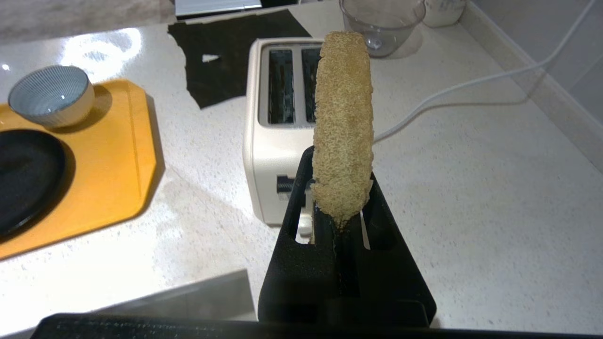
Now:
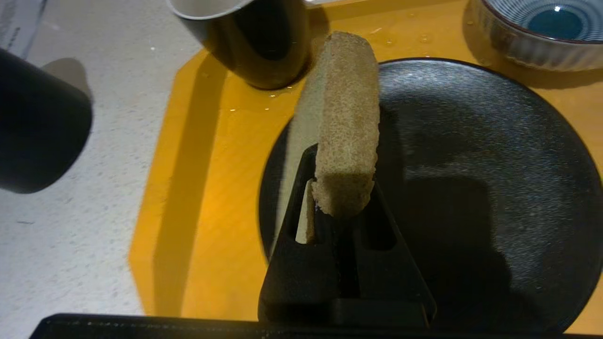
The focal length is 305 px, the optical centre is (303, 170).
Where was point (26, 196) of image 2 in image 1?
out of view
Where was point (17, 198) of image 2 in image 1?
out of view
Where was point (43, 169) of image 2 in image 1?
out of view
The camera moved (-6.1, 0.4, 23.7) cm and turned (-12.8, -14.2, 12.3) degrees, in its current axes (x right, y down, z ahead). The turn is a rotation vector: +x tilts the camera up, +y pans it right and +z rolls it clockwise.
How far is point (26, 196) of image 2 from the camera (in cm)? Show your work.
Match in image 1: out of view, so can't triangulate
Estimated depth ≈ 30.8 cm
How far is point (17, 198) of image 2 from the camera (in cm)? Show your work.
Match in image 1: out of view, so can't triangulate
Estimated depth ≈ 31.1 cm
